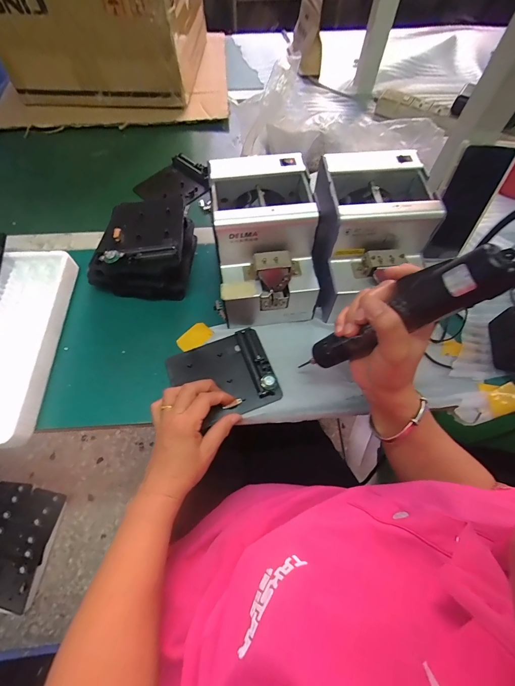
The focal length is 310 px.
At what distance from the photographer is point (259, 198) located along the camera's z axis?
39.7cm

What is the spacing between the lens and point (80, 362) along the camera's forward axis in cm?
44.4

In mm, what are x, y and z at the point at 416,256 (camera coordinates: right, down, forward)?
(207, -112, 407)

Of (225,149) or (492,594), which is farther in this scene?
(225,149)

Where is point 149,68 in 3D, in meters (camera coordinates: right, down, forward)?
(-0.223, -0.569, 0.648)

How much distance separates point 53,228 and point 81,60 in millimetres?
386

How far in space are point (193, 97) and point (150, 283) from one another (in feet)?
1.909

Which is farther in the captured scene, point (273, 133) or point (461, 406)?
point (273, 133)

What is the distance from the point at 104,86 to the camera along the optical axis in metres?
0.687

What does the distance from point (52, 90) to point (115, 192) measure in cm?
33.8

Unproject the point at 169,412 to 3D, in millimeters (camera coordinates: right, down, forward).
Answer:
(-104, 83, 371)

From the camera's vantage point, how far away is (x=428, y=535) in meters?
0.203

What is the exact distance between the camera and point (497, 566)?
156 mm

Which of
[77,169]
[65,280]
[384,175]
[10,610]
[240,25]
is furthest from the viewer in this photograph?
[240,25]

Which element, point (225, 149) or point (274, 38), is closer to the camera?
point (225, 149)

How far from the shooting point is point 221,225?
0.359m

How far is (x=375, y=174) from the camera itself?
0.389 m

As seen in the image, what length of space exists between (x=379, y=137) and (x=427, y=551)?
1.824ft

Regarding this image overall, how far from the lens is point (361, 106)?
0.711m

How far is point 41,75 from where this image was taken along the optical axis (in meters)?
0.673

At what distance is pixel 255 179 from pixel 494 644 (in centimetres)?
44.2

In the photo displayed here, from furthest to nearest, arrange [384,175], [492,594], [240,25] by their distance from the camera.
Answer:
[240,25] > [384,175] > [492,594]

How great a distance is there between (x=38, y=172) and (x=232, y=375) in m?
0.574
